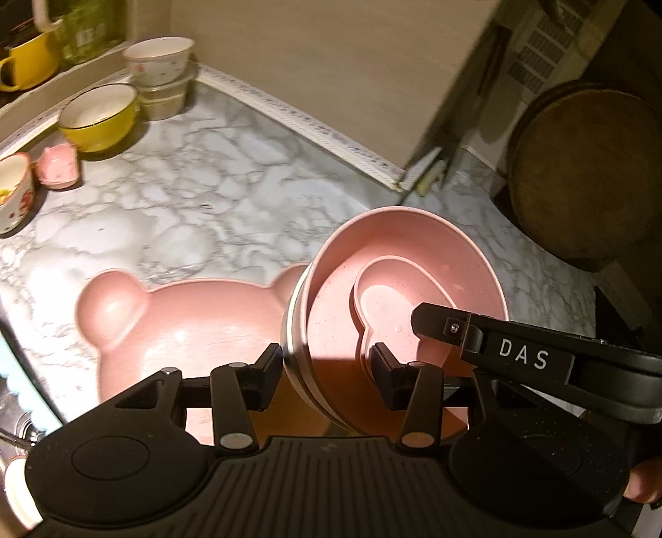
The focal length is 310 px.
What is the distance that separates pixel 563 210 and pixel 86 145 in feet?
2.56

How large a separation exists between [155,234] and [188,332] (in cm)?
14.4

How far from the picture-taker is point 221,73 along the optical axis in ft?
1.33

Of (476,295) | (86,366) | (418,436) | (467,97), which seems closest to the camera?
(418,436)

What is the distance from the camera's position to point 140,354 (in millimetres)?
223

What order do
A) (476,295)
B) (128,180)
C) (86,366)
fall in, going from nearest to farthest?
(476,295), (86,366), (128,180)

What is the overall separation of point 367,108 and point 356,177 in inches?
3.76

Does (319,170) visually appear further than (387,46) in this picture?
Yes

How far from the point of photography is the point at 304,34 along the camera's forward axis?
0.30m

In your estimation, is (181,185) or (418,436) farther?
(181,185)

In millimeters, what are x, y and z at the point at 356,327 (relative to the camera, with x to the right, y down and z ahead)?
(15, 27, 160)

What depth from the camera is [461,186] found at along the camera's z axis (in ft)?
1.75

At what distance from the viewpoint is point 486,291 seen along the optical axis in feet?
0.51

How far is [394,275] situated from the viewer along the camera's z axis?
0.18 m

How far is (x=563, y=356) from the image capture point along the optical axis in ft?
0.23

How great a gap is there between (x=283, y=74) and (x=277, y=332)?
338 mm

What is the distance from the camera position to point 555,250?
515 millimetres

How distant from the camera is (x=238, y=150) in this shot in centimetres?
42.0

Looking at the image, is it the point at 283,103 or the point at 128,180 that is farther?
the point at 283,103

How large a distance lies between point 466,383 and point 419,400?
2.6 centimetres

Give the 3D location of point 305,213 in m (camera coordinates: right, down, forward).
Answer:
(-0.028, -0.080, 0.390)

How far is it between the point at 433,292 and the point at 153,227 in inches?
12.22

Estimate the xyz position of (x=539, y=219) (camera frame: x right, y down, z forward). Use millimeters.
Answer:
(401, -107, 479)
